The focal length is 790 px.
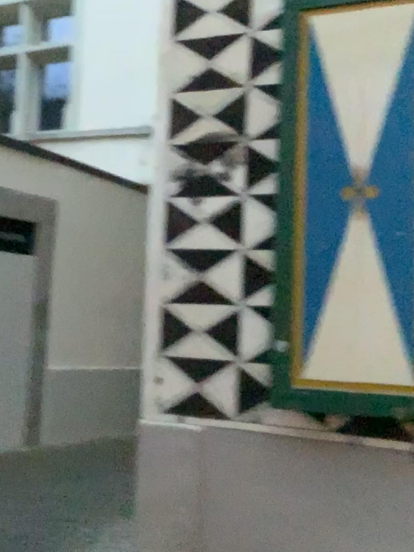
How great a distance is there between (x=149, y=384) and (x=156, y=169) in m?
1.08

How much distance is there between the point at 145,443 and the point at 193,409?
0.92ft

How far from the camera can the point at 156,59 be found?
4.10 m

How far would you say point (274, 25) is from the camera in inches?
148

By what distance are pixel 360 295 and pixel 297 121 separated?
837mm

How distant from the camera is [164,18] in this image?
13.3ft

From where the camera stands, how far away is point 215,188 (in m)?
3.86

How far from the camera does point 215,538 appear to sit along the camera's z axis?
3.73 metres

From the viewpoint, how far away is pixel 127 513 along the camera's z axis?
4533 millimetres

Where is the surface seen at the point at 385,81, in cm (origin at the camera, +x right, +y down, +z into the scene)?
(78, -86, 348)

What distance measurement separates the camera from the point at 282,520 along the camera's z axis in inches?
143

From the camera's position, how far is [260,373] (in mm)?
3710

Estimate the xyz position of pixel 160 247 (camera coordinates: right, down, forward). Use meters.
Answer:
(-0.23, -0.14, 3.97)

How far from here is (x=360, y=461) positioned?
11.5 feet

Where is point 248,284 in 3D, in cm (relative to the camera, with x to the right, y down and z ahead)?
(20, 4, 377)
